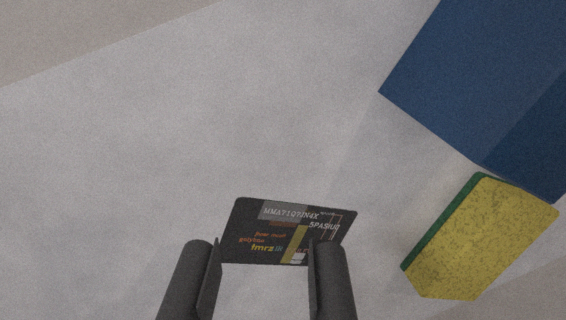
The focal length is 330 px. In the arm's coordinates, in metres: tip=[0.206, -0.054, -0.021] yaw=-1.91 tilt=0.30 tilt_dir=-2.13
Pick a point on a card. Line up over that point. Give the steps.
Card: at (279, 231)
Going straight down, the gripper lands at: (241, 178)
Gap right in the picture ≈ 0.021 m
Gap up in the picture ≈ -0.047 m
Picture right, in the arm's axes = (cos(yaw), sin(yaw)) = (cos(-1.91), sin(-1.91)) = (-0.333, -0.943)
Picture up, in the arm's axes = (-sin(yaw), cos(yaw)) = (0.943, -0.333)
Move = gap right · picture right + gap up · picture up = 0.021 · (-0.333, -0.943) + (-0.047) · (0.943, -0.333) = (-0.051, -0.004) m
New position = tip + move = (0.206, -0.054) + (-0.051, -0.004) = (0.155, -0.058) m
Length of the move = √((-0.051)² + (-0.004)²) = 0.051 m
Already lined up (within 0.02 m)? 0.051 ≥ 0.02, so no
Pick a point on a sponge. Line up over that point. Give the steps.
Sponge: at (476, 239)
Going straight down, the gripper lands at: (241, 178)
Gap right in the picture ≈ 0.150 m
Gap up in the picture ≈ -0.059 m
Picture right, in the arm's axes = (cos(yaw), sin(yaw)) = (cos(-1.91), sin(-1.91)) = (-0.333, -0.943)
Picture up, in the arm's axes = (-sin(yaw), cos(yaw)) = (0.943, -0.333)
Move = gap right · picture right + gap up · picture up = 0.150 · (-0.333, -0.943) + (-0.059) · (0.943, -0.333) = (-0.106, -0.122) m
New position = tip + move = (0.206, -0.054) + (-0.106, -0.122) = (0.100, -0.176) m
Length of the move = √((-0.106)² + (-0.122)²) = 0.162 m
Already lined up (within 0.02 m)? 0.162 ≥ 0.02, so no
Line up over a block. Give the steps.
Block: at (492, 87)
Going straight down, the gripper lands at: (241, 178)
Gap right in the picture ≈ 0.088 m
Gap up in the picture ≈ 0.064 m
Picture right, in the arm's axes = (cos(yaw), sin(yaw)) = (cos(-1.91), sin(-1.91)) = (-0.333, -0.943)
Picture up, in the arm's axes = (-sin(yaw), cos(yaw)) = (0.943, -0.333)
Move = gap right · picture right + gap up · picture up = 0.088 · (-0.333, -0.943) + 0.064 · (0.943, -0.333) = (0.031, -0.104) m
New position = tip + move = (0.206, -0.054) + (0.031, -0.104) = (0.237, -0.158) m
Length of the move = √(0.031² + (-0.104)²) = 0.109 m
Already lined up (within 0.02 m)? 0.109 ≥ 0.02, so no
